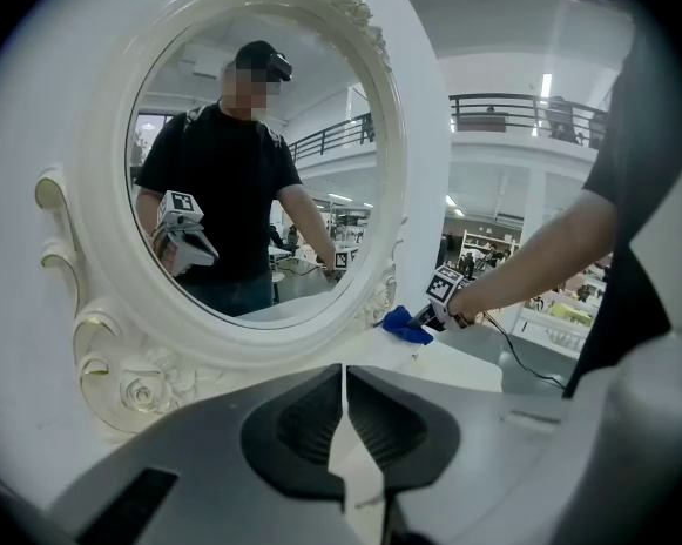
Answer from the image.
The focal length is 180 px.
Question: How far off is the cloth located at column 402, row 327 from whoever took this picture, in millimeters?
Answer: Maybe 503 mm.

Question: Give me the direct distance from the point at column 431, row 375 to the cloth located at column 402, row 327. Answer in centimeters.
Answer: Approximately 16.5 cm.

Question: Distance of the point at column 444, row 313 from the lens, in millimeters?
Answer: Around 395 mm.

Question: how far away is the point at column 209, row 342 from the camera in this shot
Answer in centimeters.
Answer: It's about 16.8 cm away.

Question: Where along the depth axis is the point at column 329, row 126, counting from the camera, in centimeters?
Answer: Roughly 371.7 cm.

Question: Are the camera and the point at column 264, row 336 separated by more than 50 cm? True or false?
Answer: False.

